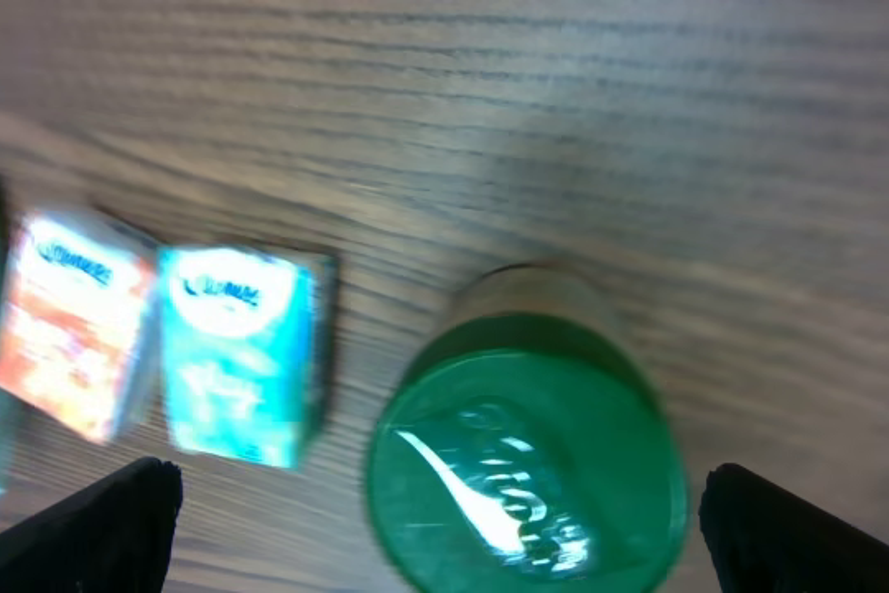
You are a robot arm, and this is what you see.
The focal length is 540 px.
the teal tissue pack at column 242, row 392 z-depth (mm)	177
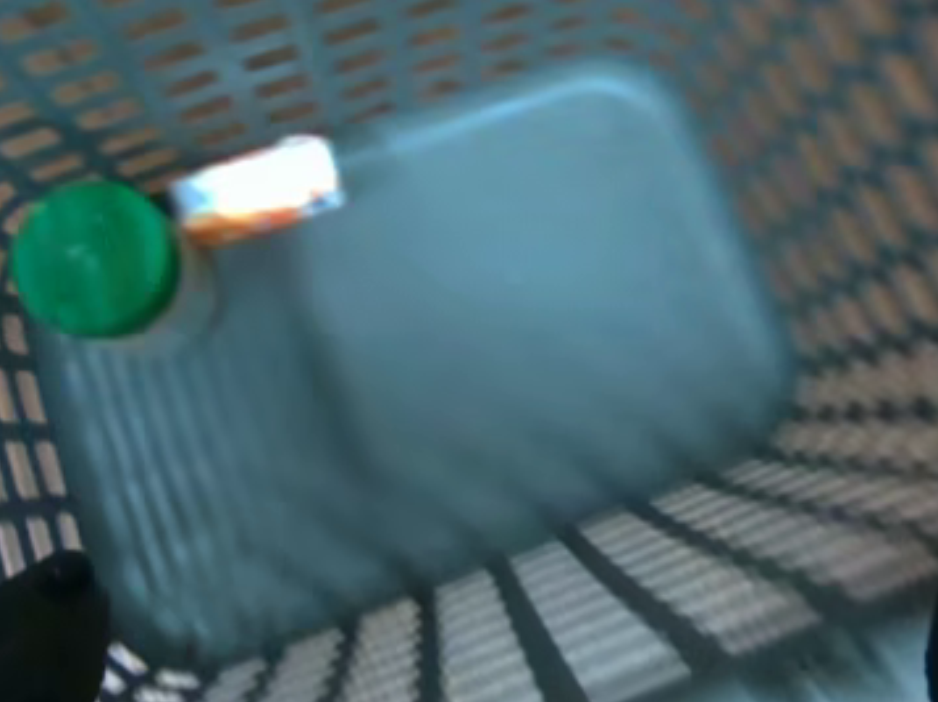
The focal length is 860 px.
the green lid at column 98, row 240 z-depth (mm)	358
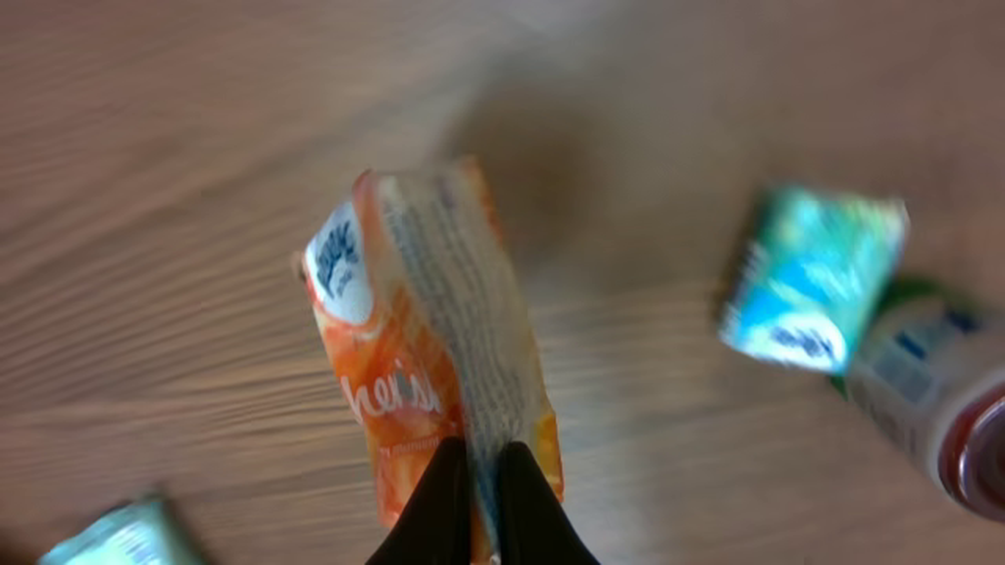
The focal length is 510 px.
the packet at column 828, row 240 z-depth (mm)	201
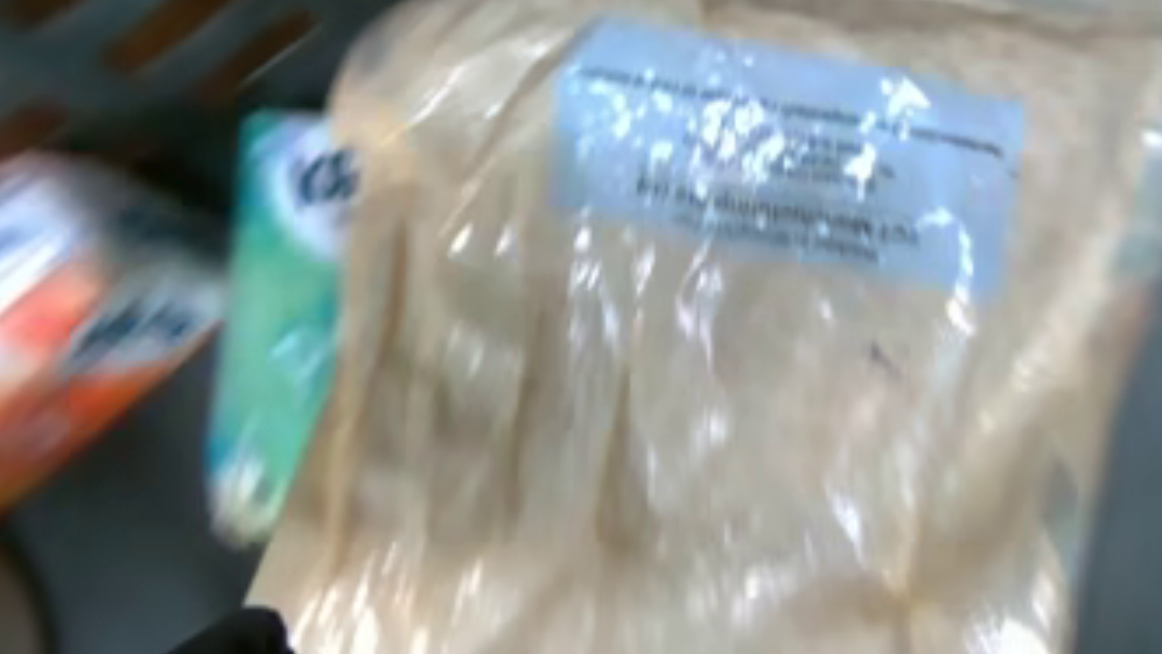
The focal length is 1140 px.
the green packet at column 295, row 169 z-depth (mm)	190
